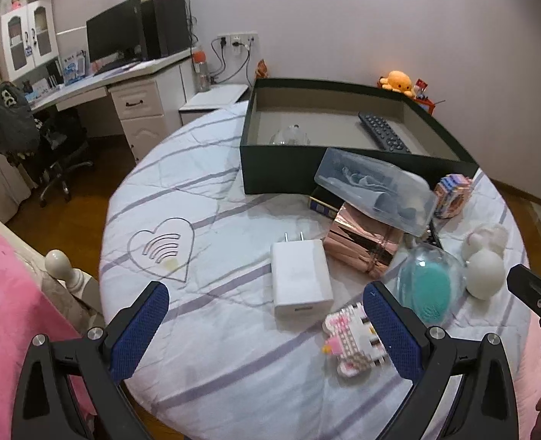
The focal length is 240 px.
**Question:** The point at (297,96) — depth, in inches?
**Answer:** 14.4 inches.

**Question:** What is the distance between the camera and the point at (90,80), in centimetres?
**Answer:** 93.3 centimetres.

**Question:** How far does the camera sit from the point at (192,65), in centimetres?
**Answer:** 110.5 centimetres.

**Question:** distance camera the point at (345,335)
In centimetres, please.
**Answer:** 12.2 centimetres.

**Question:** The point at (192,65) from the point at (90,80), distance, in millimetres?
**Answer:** 683 millimetres.

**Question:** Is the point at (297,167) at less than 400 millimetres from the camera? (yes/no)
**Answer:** Yes.

